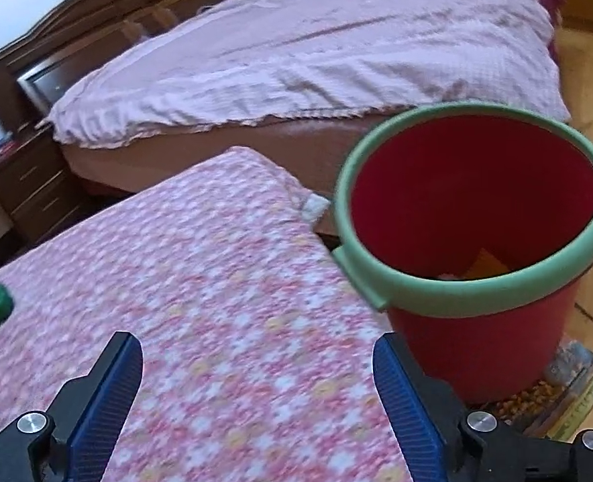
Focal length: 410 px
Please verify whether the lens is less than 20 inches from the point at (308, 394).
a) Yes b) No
a)
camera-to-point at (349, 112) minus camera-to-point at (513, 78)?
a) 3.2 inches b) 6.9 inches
b)
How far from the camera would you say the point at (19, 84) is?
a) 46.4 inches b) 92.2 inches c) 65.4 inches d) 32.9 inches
c)
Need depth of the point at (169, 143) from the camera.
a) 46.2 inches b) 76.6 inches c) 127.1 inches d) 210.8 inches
a)
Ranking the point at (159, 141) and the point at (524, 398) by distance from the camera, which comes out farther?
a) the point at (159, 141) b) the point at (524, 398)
a)
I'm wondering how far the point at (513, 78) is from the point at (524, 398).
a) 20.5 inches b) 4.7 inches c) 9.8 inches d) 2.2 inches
a)
